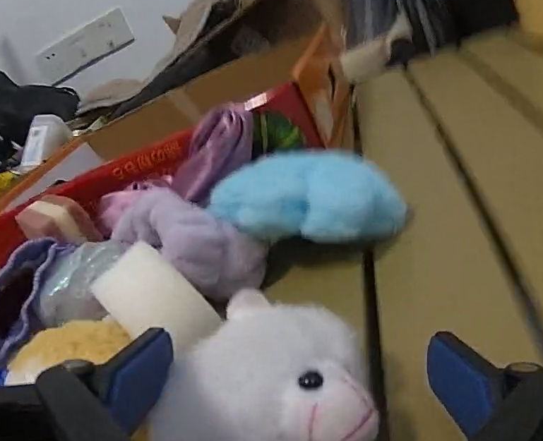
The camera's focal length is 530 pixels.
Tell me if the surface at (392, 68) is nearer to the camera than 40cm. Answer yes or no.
no
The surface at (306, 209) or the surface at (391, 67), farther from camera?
the surface at (391, 67)
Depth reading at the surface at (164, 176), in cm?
36.1cm
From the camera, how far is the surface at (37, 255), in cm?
28.1cm
